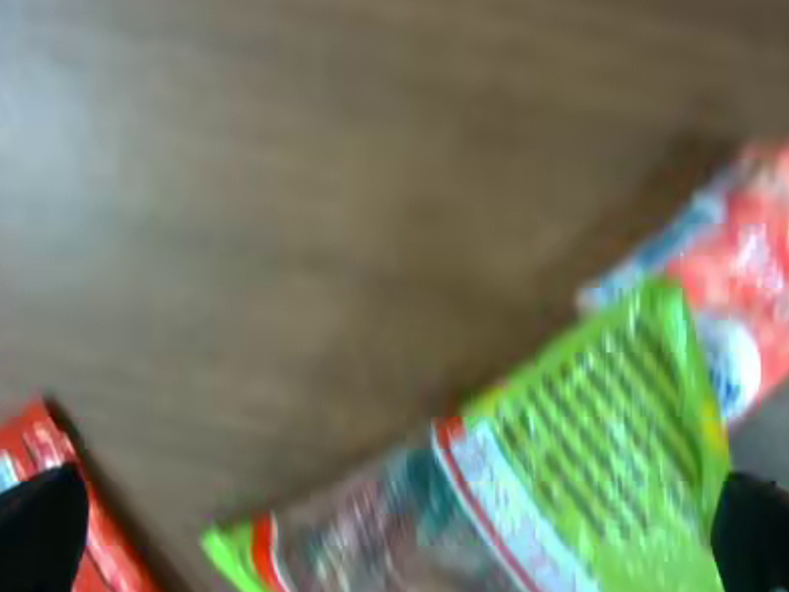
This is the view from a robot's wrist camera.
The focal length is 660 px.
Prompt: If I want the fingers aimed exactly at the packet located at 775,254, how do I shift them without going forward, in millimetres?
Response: 100 millimetres to the right and 0 millimetres up

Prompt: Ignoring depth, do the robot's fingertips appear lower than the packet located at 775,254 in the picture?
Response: yes

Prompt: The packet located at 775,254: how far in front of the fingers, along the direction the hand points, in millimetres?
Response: ~88 millimetres

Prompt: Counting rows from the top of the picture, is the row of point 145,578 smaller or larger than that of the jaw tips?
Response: larger

